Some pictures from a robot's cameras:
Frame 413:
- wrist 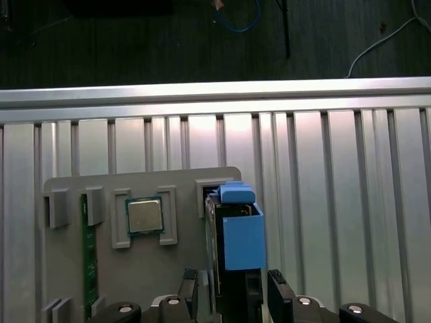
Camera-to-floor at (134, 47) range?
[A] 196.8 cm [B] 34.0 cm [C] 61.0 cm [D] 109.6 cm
D
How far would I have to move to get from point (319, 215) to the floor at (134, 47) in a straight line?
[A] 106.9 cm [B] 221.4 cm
A
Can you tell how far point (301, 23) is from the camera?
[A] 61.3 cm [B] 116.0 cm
B
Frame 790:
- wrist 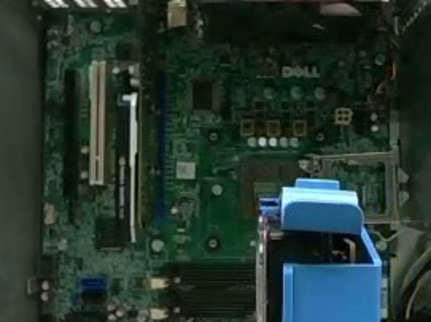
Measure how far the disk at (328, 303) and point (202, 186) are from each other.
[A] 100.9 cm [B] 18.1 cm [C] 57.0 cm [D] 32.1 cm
D
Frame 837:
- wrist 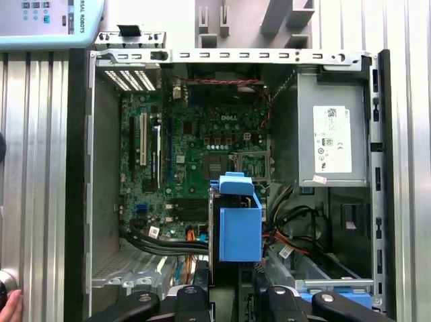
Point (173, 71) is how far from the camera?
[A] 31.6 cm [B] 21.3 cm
A
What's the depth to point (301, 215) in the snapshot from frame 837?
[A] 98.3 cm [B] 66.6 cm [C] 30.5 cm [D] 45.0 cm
D
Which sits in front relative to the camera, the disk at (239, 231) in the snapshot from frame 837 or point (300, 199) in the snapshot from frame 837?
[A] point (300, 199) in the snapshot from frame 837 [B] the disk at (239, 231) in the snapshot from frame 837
B
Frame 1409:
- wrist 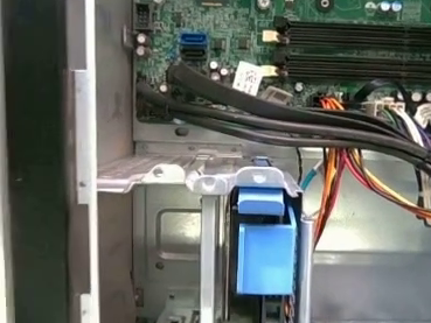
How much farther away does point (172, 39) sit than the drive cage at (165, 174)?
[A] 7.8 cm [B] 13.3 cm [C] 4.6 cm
B
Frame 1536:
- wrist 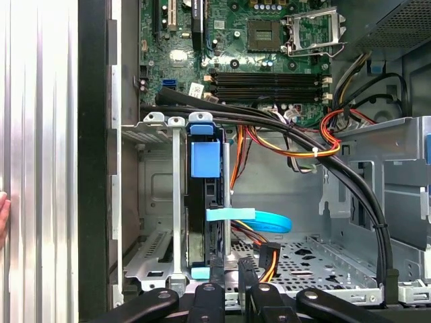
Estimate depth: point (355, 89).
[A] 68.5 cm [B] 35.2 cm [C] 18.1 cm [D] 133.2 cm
B
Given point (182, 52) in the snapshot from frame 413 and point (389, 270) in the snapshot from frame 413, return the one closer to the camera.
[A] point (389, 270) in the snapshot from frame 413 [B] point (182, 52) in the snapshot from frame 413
A
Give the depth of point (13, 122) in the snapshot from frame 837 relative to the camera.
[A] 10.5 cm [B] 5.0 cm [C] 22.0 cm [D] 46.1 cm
D
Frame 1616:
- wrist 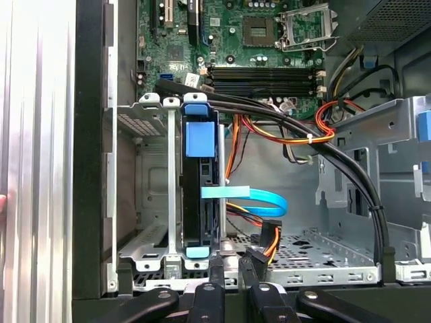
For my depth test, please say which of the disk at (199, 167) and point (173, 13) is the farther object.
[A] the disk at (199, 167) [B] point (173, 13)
B
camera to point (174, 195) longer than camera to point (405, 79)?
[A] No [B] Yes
A
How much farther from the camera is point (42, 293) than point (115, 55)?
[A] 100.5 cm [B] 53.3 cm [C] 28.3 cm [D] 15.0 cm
D
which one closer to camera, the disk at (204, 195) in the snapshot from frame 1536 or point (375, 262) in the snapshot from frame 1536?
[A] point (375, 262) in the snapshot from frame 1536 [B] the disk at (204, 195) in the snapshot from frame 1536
B
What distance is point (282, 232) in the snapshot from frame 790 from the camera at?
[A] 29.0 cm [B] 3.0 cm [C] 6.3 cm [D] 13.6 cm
D
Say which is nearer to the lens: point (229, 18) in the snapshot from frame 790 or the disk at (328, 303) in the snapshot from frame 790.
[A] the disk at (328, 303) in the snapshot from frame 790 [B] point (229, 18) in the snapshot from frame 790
A
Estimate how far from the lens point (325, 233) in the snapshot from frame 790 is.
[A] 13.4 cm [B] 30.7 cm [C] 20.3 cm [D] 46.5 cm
A
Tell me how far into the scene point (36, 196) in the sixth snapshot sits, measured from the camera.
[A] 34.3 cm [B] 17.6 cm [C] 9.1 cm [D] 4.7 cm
A
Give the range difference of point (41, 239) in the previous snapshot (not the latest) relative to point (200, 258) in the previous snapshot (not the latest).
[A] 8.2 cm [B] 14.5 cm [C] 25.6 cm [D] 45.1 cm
B
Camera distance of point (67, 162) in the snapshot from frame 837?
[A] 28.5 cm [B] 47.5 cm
A
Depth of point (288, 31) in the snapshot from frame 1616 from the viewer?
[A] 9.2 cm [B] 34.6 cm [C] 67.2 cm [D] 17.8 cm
B
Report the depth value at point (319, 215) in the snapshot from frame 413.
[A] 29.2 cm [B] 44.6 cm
A
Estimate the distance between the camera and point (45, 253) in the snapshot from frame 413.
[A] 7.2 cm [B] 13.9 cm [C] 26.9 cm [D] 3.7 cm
C
